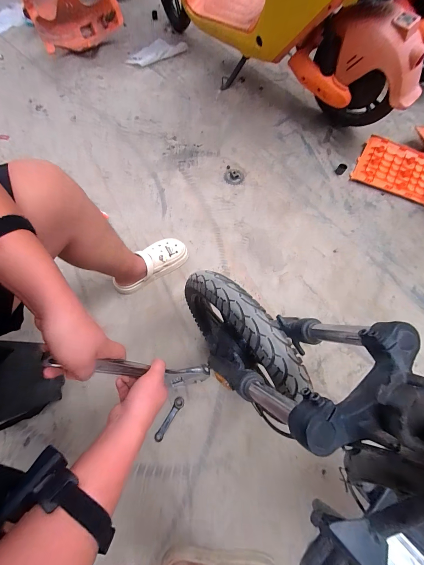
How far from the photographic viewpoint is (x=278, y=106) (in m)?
1.24

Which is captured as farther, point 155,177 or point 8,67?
point 8,67

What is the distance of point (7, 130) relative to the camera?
3.229 ft

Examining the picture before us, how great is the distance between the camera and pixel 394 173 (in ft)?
3.58

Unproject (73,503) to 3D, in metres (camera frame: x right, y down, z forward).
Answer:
(-0.144, 0.226, 0.249)

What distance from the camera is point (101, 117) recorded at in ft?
3.55

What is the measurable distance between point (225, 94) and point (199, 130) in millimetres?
306

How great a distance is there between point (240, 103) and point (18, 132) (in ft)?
3.40

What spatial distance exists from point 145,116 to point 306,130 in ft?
2.48

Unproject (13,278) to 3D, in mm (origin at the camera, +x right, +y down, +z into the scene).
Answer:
(-230, -5, 265)

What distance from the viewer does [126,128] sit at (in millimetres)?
1075

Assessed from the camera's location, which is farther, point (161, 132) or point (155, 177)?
point (161, 132)

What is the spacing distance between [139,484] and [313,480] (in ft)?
1.51

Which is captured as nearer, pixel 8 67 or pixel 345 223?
pixel 345 223

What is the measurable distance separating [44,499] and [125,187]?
0.95 meters

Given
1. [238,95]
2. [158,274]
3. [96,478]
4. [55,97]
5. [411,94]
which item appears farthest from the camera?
[238,95]

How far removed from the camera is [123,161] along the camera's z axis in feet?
3.26

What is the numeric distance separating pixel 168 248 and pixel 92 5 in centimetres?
136.4

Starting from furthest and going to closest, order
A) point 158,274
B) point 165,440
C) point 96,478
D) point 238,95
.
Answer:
point 238,95, point 158,274, point 165,440, point 96,478

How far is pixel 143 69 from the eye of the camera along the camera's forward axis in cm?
124.2

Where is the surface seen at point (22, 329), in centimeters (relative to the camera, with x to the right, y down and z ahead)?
(-59.5, 14.3, 72.5)

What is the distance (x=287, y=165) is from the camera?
3.644 feet

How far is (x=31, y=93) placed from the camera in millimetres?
1073
